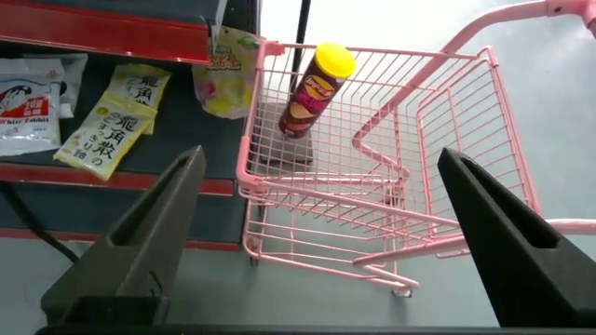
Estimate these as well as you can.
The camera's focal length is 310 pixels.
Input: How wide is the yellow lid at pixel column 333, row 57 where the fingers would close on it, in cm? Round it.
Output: 7 cm
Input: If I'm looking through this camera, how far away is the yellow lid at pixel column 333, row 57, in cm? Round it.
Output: 48 cm
